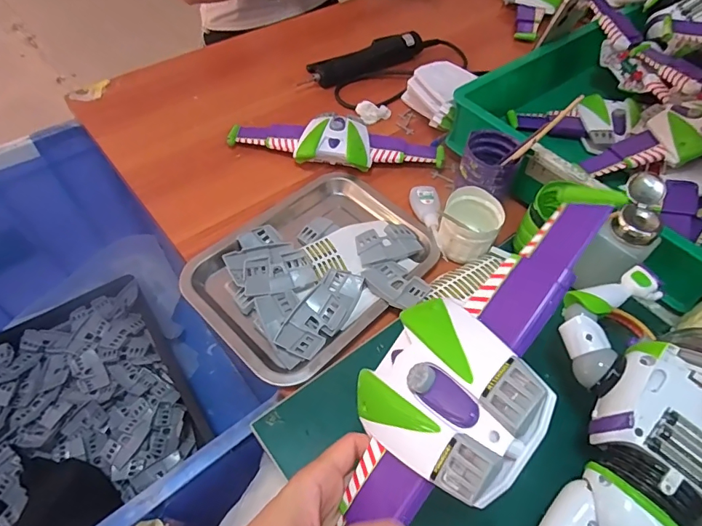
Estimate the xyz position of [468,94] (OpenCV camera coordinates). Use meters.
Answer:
(0.147, -0.211, 0.560)

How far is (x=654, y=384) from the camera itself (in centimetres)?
32.9

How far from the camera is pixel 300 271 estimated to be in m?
0.484

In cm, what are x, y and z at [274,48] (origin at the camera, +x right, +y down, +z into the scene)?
(-13.9, -39.0, 81.5)

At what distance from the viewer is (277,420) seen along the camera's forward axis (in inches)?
15.46

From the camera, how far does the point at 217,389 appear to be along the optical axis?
2.739 feet

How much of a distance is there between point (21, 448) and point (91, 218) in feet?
1.256

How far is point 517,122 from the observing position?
0.640 metres

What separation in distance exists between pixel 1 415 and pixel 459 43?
97.7 centimetres

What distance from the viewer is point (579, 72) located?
28.61 inches

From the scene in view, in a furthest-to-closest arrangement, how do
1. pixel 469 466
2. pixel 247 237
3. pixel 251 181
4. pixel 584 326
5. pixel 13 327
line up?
pixel 13 327 > pixel 251 181 > pixel 247 237 > pixel 584 326 > pixel 469 466

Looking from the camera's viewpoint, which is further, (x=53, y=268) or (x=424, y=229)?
(x=53, y=268)

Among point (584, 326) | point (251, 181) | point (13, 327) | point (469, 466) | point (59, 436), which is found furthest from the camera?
point (13, 327)

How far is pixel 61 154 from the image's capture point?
708 millimetres

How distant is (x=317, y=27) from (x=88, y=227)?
573mm

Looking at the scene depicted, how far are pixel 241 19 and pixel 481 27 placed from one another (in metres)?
0.508

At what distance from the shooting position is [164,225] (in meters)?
0.524

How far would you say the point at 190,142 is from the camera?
0.608 meters

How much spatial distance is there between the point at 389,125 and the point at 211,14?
0.609m

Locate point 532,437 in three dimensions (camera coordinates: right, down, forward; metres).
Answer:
(0.087, 0.084, 0.216)

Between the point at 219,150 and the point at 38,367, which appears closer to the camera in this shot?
the point at 219,150

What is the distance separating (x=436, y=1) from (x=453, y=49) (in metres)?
0.221

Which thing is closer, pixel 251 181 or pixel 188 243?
pixel 188 243
